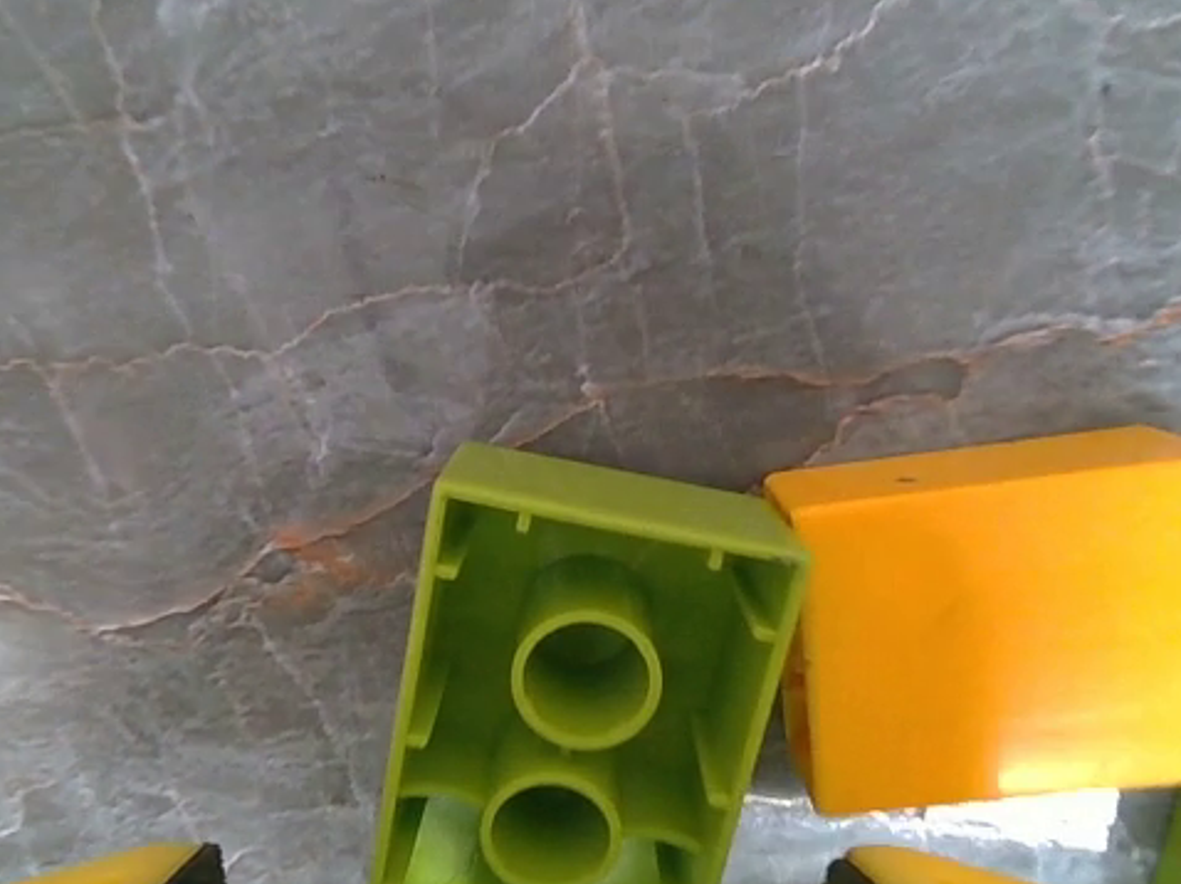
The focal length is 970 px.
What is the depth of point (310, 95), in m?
0.094
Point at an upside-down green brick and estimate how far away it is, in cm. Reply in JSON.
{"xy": [574, 779], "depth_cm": 8.7}
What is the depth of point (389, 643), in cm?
10.9
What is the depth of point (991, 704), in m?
0.089
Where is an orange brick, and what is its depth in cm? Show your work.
Location: (1006, 618)
Edge pixels: (1013, 443), (1048, 792)
Apparent size = √((1048 − 1013)² + (792 − 443)²) = 351 px
Physical size ≈ 3.3 cm
Distance from the camera = focal length × physical size ÷ apparent size = 970 × 3.3 ÷ 351 = 9.1 cm
